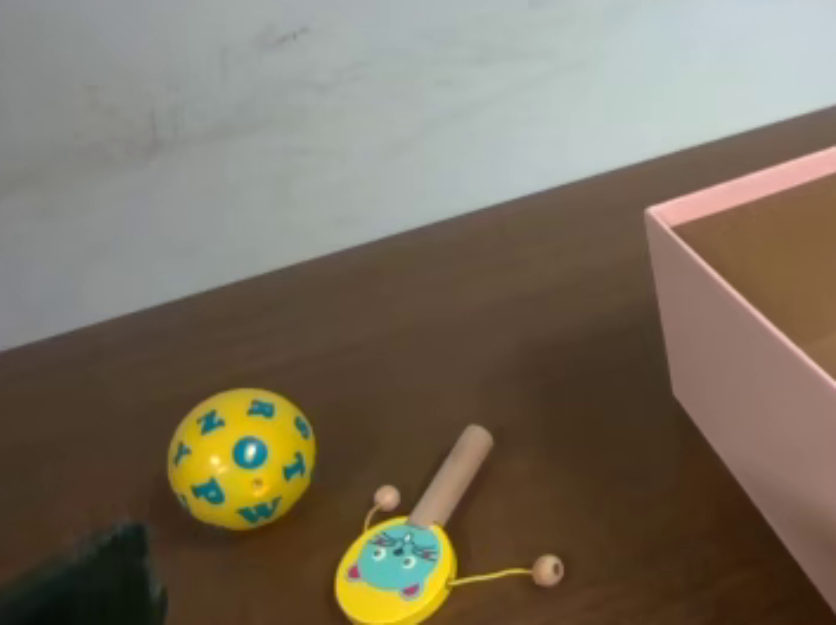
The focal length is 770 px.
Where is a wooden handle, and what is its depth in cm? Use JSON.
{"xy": [451, 481], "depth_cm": 34.3}
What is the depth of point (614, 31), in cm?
59.0
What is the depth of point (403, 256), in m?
0.584
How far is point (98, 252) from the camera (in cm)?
58.2
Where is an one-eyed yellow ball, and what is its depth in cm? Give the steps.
Location: (240, 462)
Edge pixels: (169, 459), (313, 459)
Size in the image = 313 - 169 = 144 px
Physical size ≈ 6.1 cm
Depth = focal length · physical size / size in the image = 770 · 6.1 / 144 = 32.6 cm
